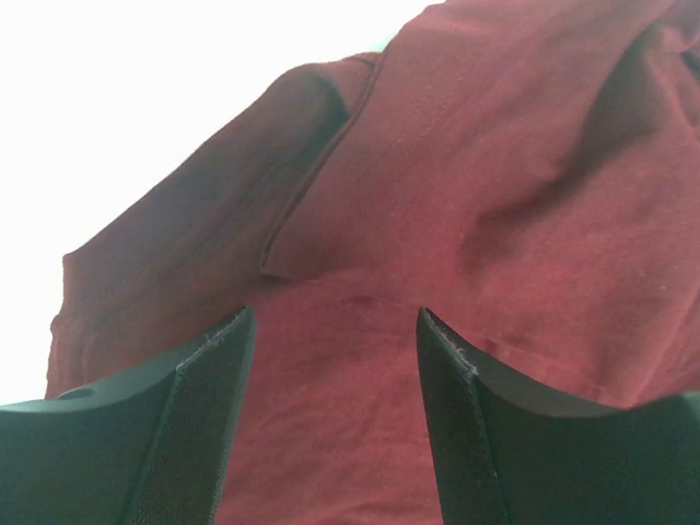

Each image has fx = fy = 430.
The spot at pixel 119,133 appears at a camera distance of 13 cm.
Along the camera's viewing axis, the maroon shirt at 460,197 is 17 cm out.
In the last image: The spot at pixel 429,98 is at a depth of 15 cm.
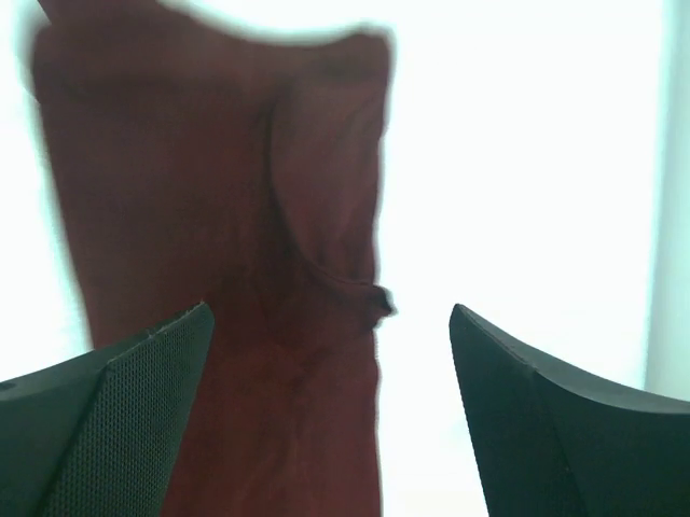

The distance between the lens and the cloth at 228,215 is 26 cm.
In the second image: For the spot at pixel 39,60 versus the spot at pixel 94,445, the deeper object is the spot at pixel 39,60.
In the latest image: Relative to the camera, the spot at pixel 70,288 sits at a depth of 22 cm.
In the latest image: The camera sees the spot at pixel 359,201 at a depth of 31 cm.
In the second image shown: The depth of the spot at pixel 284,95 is 27 cm.
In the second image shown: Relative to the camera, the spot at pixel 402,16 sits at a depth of 31 cm.
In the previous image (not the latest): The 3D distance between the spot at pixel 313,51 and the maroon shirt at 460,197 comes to 8 cm.
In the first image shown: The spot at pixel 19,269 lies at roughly 13 cm from the camera.
